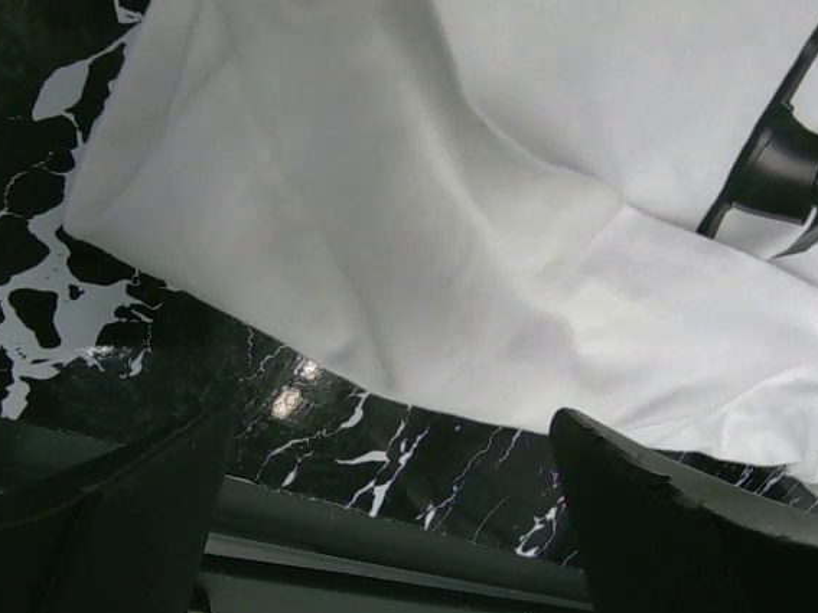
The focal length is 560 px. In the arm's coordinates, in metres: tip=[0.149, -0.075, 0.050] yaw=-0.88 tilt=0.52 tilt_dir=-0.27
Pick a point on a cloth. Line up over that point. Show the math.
Cloth: at (447, 195)
Where the gripper would land: (347, 364)
Offset right in the picture ≈ 0.032 m
Offset up in the picture ≈ 0.047 m
Picture right, in the arm's axes = (cos(yaw), sin(yaw)) = (cos(-0.88), sin(-0.88)) = (0.637, -0.771)
Picture up, in the arm's axes = (-sin(yaw), cos(yaw)) = (0.771, 0.637)
Move = offset right × picture right + offset up × picture up = 0.032 × (0.637, -0.771) + 0.047 × (0.771, 0.637) = (0.057, 0.005) m
New position = tip + move = (0.149, -0.075) + (0.057, 0.005) = (0.206, -0.070) m
Length of the move = √(0.057² + 0.005²) = 0.057 m
Lined up to begin with (within 0.02 m)? 0.057 ≥ 0.02, so no
